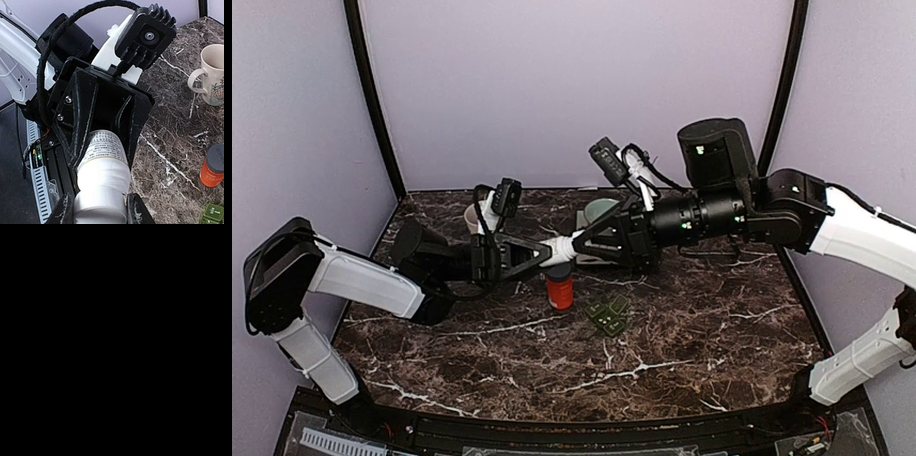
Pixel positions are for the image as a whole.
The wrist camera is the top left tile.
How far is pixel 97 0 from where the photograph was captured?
0.582 metres

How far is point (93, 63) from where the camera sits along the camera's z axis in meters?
0.191

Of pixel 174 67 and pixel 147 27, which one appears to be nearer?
pixel 147 27

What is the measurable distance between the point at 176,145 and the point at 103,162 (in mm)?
373

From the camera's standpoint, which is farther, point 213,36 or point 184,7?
point 184,7

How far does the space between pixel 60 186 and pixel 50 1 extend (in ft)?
1.787

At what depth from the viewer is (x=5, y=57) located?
36.6cm

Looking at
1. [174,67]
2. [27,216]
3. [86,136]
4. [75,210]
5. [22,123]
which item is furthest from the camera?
[22,123]

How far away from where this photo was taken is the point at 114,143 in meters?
0.130

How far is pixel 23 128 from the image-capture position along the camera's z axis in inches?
24.17

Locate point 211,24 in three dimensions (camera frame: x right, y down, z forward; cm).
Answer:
(40.8, -34.4, 66.7)

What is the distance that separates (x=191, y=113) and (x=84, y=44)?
1.157ft

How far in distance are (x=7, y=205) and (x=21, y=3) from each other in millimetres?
607

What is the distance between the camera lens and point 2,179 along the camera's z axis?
511mm

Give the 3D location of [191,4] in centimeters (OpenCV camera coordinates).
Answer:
(35.5, -46.1, 71.6)

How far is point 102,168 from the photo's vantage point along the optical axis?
106 millimetres

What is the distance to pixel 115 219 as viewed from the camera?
0.084m

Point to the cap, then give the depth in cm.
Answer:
(97,213), 8.2 cm
